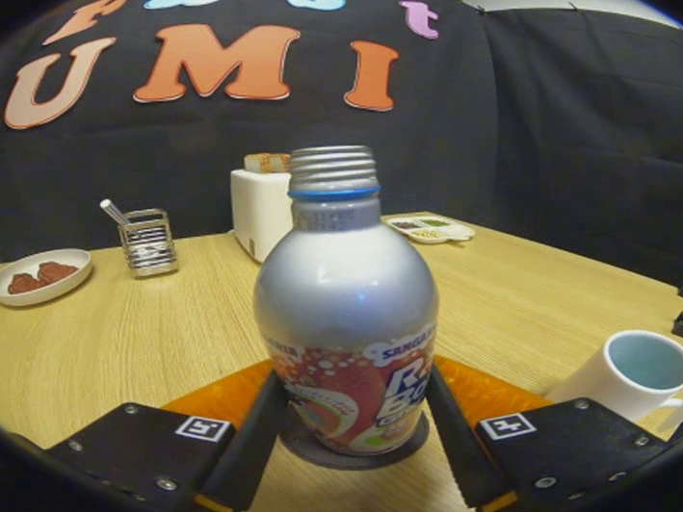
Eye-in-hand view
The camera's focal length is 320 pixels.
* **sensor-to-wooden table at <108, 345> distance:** 200mm
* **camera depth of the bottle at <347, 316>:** 85mm
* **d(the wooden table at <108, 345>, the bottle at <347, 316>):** 237mm
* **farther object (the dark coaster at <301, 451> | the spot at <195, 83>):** the spot at <195, 83>
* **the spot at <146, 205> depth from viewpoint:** 494mm
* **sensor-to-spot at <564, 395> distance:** 128mm
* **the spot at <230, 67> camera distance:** 443mm
